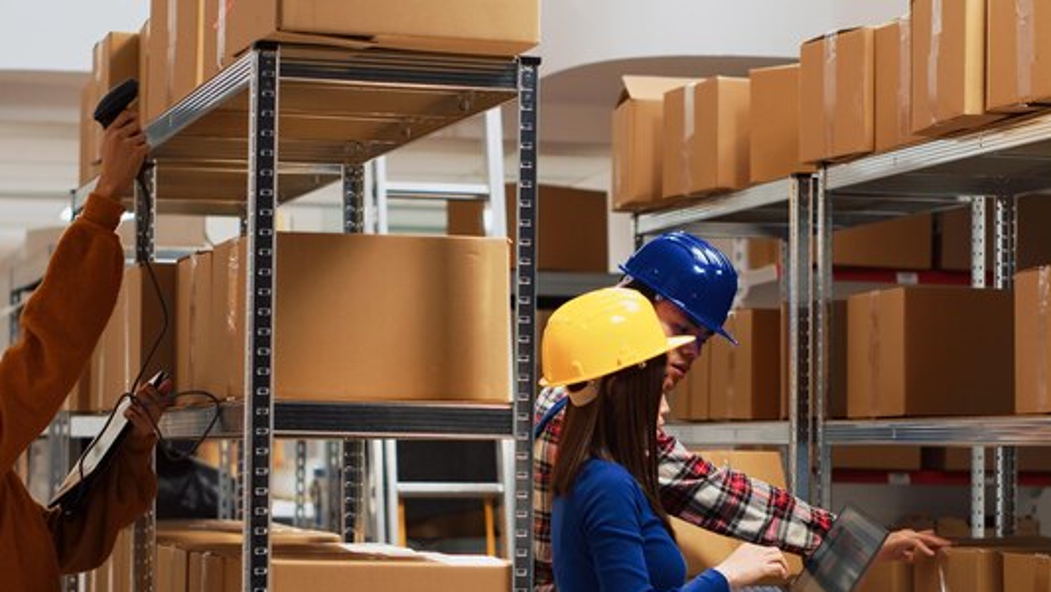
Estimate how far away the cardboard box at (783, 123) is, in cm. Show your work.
Edges: (766, 67), (782, 178)
Real size ~ 28.9 cm
Apparent size = sqrt((782 - 766)**2 + (178 - 67)**2) = 112 px
Focal length ~ 1890 px
Depth = focal length * real size / apparent size = 1890 * 28.9 / 112 = 487.7 cm
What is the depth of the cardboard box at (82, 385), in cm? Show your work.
Edges: (93, 359), (64, 410)
Real size ~ 15.5 cm
Apparent size = sqrt((93 - 64)**2 + (410 - 359)**2) = 59 px
Depth = focal length * real size / apparent size = 1890 * 15.5 / 59 = 496.5 cm
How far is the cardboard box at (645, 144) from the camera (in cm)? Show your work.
Edges: (655, 76), (624, 212)
Real size ~ 40.3 cm
Apparent size = sqrt((655 - 624)**2 + (212 - 76)**2) = 139 px
Depth = focal length * real size / apparent size = 1890 * 40.3 / 139 = 548.0 cm
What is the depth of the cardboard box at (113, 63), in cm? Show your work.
Edges: (107, 32), (107, 91)
Real size ~ 14.0 cm
Apparent size = 91 - 32 = 59 px
Depth = focal length * real size / apparent size = 1890 * 14.0 / 59 = 448.5 cm
